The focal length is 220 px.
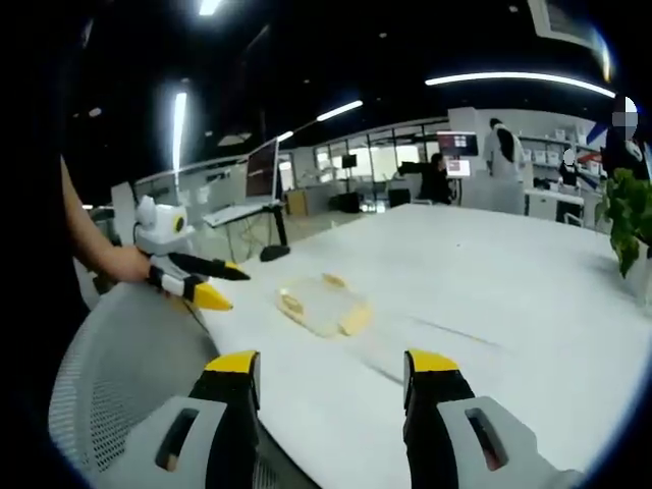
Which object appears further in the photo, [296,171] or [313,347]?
[296,171]

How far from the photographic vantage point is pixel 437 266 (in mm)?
445

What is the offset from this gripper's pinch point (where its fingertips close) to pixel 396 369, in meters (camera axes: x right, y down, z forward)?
(0.069, 0.083, 0.093)

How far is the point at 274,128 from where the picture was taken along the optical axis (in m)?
4.700

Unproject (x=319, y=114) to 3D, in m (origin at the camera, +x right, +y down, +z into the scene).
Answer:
(-0.239, -3.317, 4.450)

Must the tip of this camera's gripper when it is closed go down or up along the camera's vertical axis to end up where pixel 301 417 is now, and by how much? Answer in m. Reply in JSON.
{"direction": "down", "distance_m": 0.116}

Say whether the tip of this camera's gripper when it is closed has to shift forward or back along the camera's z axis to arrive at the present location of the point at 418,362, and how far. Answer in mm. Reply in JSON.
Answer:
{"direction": "back", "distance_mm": 40}

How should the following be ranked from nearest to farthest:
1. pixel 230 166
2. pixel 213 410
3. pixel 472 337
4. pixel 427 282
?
1. pixel 213 410
2. pixel 472 337
3. pixel 427 282
4. pixel 230 166

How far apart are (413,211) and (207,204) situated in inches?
204.01

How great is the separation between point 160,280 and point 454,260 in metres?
0.561

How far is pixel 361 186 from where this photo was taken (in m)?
5.060

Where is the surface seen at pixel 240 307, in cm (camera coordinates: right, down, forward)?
(-17.7, 11.0, 39.9)

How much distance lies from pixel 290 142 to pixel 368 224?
5197 mm

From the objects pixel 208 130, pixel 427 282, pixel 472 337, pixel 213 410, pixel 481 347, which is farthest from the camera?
pixel 208 130

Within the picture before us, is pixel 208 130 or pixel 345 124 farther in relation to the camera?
pixel 345 124

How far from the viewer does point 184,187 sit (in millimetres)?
4468

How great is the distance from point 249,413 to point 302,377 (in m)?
0.192

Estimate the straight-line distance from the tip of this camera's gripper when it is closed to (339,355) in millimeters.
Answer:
153

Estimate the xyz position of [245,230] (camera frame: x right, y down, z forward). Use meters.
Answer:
(-0.442, -0.113, 1.073)

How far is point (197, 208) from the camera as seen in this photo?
4.649 metres

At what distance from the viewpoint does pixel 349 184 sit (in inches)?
200.68

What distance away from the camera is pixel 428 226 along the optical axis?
2.463 feet

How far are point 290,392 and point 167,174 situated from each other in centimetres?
616.6

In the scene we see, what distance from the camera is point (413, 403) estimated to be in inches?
2.62

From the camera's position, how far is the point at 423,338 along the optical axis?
259 millimetres

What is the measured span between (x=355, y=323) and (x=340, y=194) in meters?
5.013

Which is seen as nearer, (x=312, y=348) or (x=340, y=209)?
(x=312, y=348)
